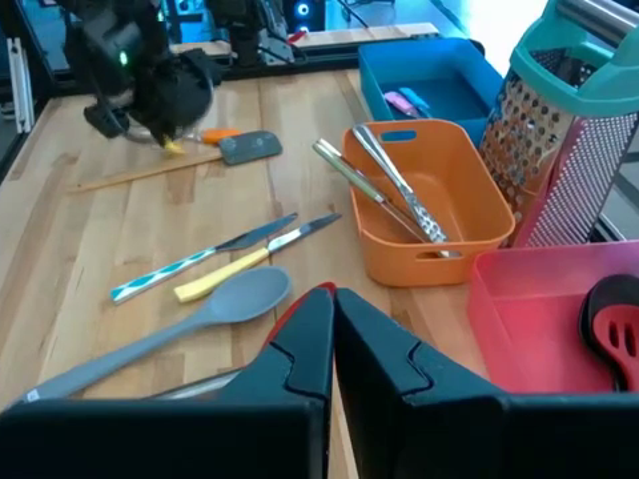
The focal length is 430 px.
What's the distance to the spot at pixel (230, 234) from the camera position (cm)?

50.9 centimeters.

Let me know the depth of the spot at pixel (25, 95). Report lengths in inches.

26.5 inches.

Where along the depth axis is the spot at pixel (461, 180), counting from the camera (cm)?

50.9 centimeters.

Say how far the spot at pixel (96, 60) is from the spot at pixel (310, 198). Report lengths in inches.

11.0 inches.

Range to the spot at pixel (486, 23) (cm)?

306.8 centimeters.

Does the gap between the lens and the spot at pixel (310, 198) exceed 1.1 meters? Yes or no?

No.

